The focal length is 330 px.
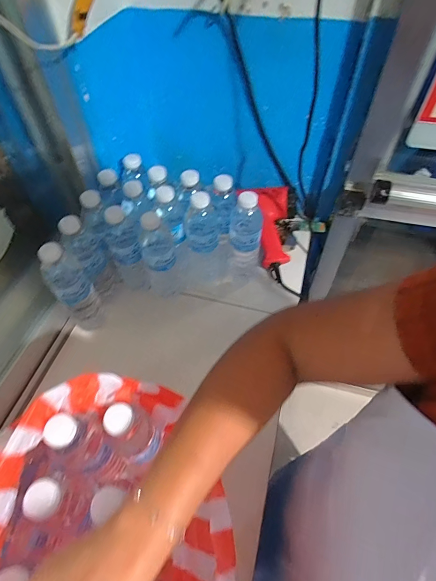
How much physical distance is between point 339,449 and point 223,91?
0.65m

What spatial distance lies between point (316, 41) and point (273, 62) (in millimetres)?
107

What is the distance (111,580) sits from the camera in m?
0.23

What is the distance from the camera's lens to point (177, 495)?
0.27 meters

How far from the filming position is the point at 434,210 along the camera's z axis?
63.8cm

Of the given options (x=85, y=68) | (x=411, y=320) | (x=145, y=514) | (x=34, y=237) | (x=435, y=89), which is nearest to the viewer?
(x=411, y=320)

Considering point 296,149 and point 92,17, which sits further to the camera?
point 296,149

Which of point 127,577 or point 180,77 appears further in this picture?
point 180,77

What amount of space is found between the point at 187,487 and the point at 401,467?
0.16m

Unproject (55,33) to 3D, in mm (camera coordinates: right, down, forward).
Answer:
(-229, -360, 467)

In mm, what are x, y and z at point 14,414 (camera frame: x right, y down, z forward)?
(-339, 207, 549)

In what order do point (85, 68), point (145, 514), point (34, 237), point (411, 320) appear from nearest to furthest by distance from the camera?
point (411, 320)
point (145, 514)
point (85, 68)
point (34, 237)

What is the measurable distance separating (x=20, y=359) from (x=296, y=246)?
0.60 metres

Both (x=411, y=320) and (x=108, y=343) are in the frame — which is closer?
(x=411, y=320)

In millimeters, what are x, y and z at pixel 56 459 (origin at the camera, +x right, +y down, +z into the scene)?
(-183, 193, 374)

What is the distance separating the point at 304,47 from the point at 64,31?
0.36m

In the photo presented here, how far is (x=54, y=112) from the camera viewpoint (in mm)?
519

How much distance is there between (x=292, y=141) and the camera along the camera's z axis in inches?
27.81

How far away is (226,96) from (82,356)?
585 mm

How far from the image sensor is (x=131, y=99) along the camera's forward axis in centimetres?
70.1

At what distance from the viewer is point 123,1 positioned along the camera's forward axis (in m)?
0.58

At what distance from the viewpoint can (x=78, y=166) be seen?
23.06 inches

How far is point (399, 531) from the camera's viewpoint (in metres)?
0.21
